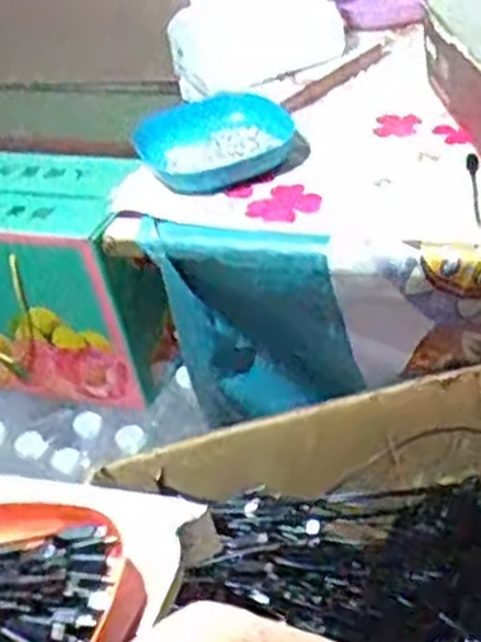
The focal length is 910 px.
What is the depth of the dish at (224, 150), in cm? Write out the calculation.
Edges: (144, 166), (292, 117)
Actual size ~ 14.4 cm
Size in the image = sqrt((292 - 144)**2 + (166 - 117)**2) = 156 px
Depth = focal length * actual size / size in the image = 910 * 14.4 / 156 = 84.0 cm
